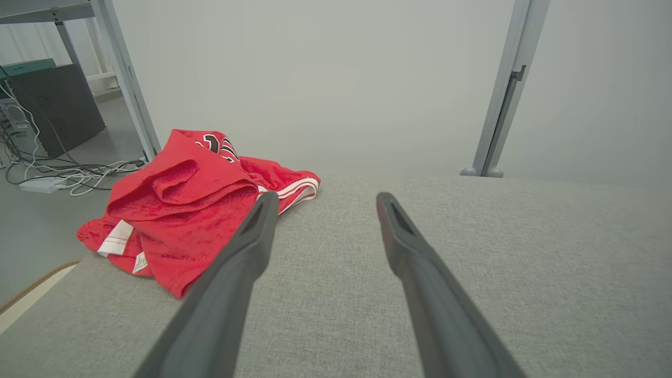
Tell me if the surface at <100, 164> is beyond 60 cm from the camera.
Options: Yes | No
Yes
